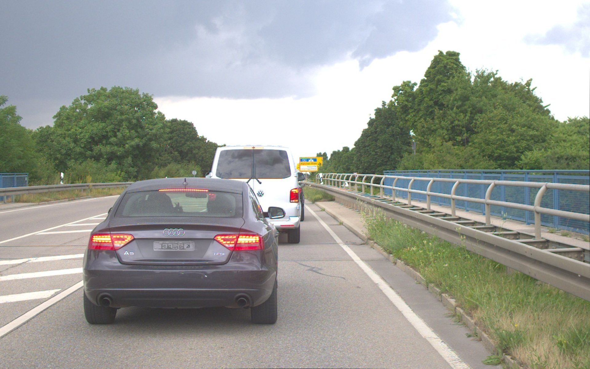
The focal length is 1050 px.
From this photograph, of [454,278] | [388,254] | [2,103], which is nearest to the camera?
[454,278]

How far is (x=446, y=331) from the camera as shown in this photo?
972 cm

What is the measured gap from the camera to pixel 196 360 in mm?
8303

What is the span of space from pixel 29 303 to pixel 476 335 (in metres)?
5.08

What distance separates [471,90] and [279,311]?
1708 inches

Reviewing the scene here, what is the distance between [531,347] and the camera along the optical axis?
785 cm

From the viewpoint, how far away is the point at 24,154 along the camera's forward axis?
46.7 meters

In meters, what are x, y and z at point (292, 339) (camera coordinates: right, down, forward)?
(-0.01, 1.38, 9.23)

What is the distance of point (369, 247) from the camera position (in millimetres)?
20074

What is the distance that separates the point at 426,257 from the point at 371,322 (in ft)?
15.0

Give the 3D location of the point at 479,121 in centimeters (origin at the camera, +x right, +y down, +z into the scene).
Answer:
(941, -299, 5320)

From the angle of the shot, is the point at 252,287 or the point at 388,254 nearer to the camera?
the point at 252,287

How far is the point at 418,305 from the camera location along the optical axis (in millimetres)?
11561

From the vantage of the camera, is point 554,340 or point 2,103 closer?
point 554,340

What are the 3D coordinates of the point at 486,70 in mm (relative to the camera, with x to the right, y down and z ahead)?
(9600, -5432, 52266)

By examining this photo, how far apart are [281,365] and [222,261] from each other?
3.43ft

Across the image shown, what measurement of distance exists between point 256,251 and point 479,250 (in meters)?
4.50

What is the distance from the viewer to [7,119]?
48170 millimetres

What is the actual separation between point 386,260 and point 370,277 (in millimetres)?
2760

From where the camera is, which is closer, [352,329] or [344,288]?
[352,329]

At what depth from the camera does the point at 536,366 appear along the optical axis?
285 inches

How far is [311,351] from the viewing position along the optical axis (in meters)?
8.73

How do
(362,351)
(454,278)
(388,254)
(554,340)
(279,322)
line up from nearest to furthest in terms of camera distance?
(554,340) < (362,351) < (279,322) < (454,278) < (388,254)
